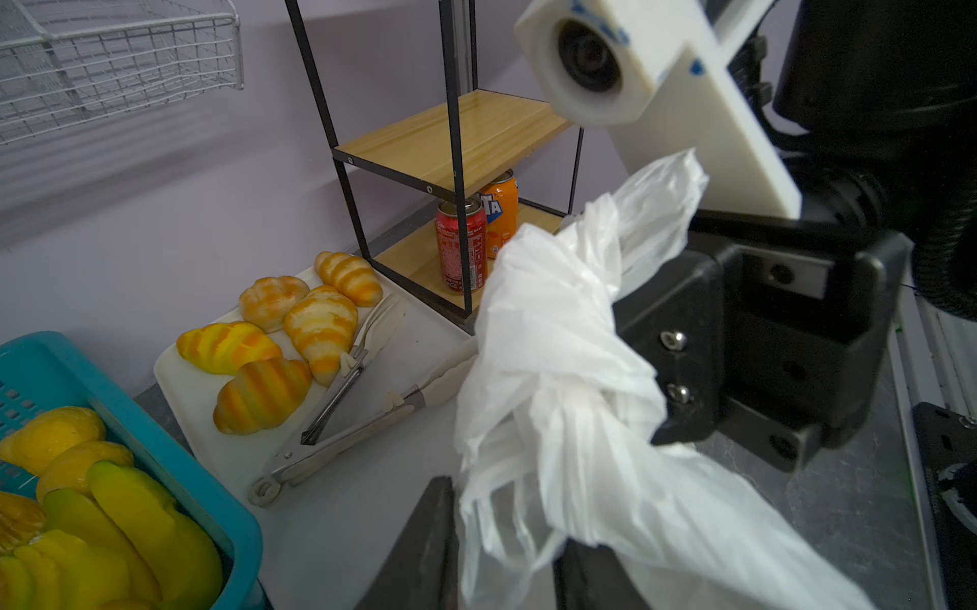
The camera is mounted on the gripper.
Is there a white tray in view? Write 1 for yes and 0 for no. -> 1
